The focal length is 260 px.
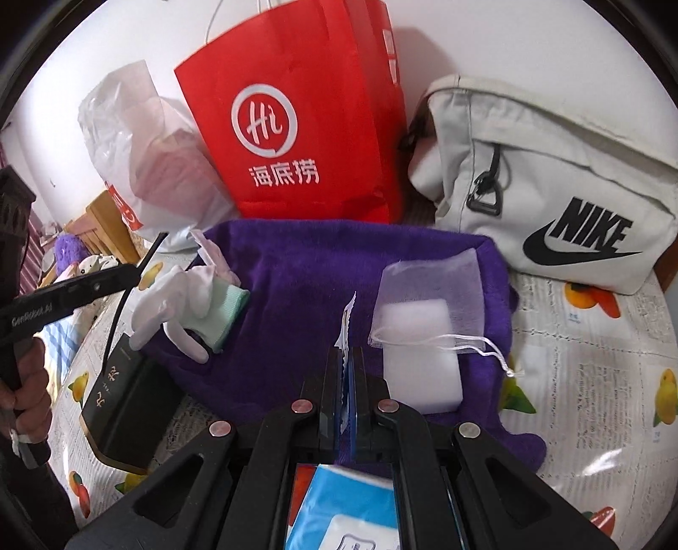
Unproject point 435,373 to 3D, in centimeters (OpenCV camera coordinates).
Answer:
(5.7, 5.4, 14.9)

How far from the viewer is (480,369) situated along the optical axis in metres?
0.145

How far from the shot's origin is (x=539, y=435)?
12.7 cm

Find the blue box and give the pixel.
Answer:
[351,512]

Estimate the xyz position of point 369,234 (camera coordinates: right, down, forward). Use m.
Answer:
(0.026, -0.053, 0.258)

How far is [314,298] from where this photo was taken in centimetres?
25.0

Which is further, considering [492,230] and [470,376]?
[492,230]

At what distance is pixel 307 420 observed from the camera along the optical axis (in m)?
0.074

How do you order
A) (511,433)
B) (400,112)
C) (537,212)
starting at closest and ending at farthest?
1. (511,433)
2. (537,212)
3. (400,112)

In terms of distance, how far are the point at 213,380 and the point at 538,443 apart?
265mm

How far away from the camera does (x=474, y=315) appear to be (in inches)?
6.36

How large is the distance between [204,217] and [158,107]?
0.621 feet

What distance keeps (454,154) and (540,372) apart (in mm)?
202

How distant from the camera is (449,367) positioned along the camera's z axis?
14.9cm

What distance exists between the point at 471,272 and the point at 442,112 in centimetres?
14.2

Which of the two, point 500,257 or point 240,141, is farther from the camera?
point 240,141

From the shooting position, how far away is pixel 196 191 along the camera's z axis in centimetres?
31.5

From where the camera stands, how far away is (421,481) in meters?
0.047
